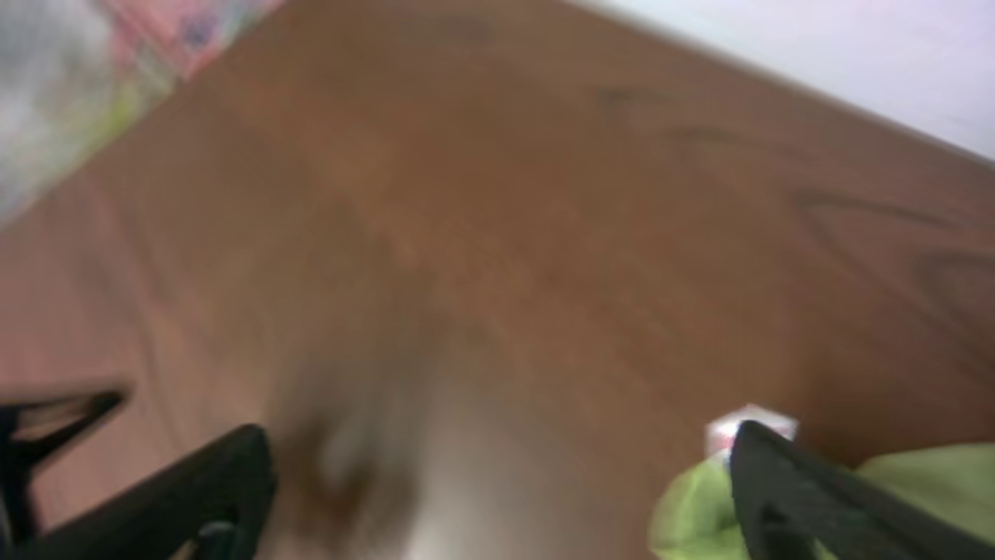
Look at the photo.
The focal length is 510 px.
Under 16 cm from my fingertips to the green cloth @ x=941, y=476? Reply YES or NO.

NO

